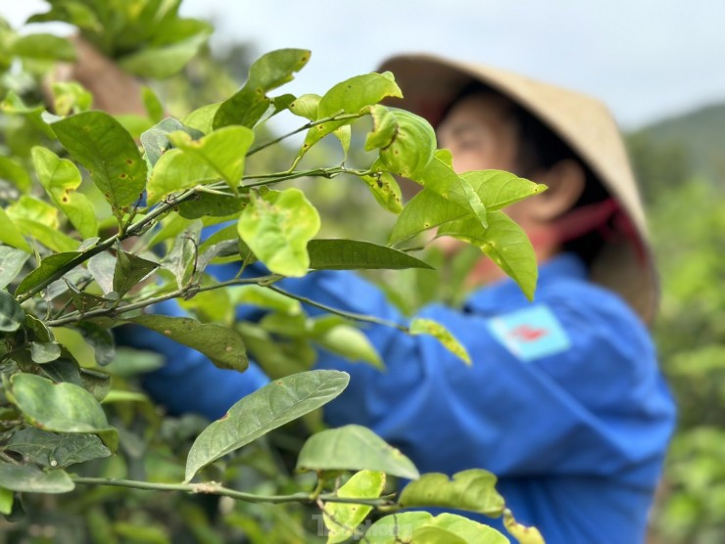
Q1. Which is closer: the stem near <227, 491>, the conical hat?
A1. stem

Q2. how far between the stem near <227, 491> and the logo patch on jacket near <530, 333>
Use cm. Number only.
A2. 69.5

